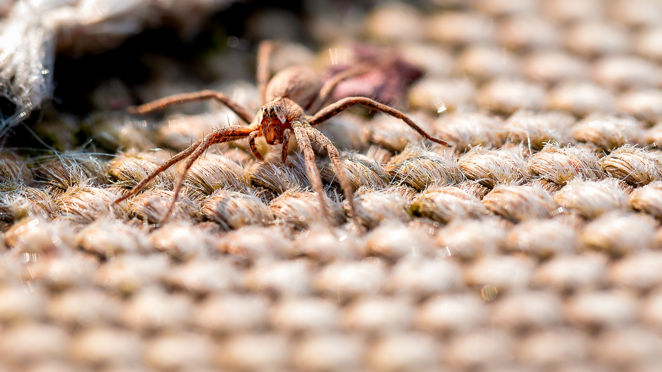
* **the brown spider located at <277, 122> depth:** 6 centimeters
